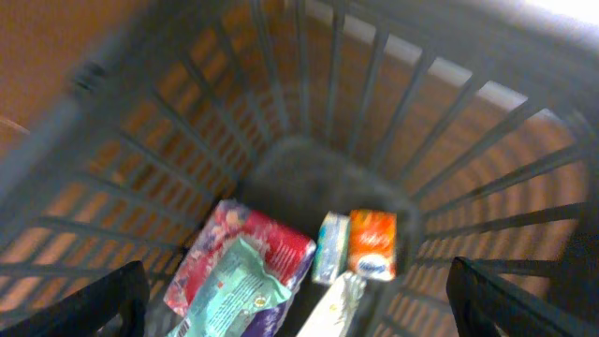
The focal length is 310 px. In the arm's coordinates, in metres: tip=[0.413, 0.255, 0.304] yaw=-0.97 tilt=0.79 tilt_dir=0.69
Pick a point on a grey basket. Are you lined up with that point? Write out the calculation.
Grey basket: at (437, 96)
Going straight down, the gripper lands at: (318, 274)
Offset right in the image ≈ 0.094 m
Offset up in the image ≈ 0.126 m
Image right, in the arm's axes = (cos(yaw), sin(yaw)) = (cos(-0.97), sin(-0.97)) = (0.565, -0.825)
Image up, in the arm's axes = (-sin(yaw), cos(yaw)) = (0.825, 0.565)
Move = offset right · image right + offset up · image up = 0.094 · (0.565, -0.825) + 0.126 · (0.825, 0.565) = (0.157, -0.006) m
Target = tip + move = (0.413, 0.255) + (0.157, -0.006) = (0.570, 0.249) m
Length of the move = √(0.157² + (-0.006)²) = 0.157 m
Lined up (within 0.02 m)? 0.157 ≥ 0.02, so no
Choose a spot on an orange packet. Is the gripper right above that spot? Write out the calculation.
Orange packet: at (372, 229)
Going straight down, the gripper lands at: (318, 274)
Offset right in the image ≈ 0.061 m
Offset up in the image ≈ 0.049 m
Image right, in the arm's axes = (cos(yaw), sin(yaw)) = (cos(-0.97), sin(-0.97)) = (0.565, -0.825)
Image up, in the arm's axes = (-sin(yaw), cos(yaw)) = (0.825, 0.565)
Move = offset right · image right + offset up · image up = 0.061 · (0.565, -0.825) + 0.049 · (0.825, 0.565) = (0.075, -0.023) m
Target = tip + move = (0.413, 0.255) + (0.075, -0.023) = (0.488, 0.232) m
Length of the move = √(0.075² + (-0.023)²) = 0.078 m
Lined up (within 0.02 m)? 0.078 ≥ 0.02, so no
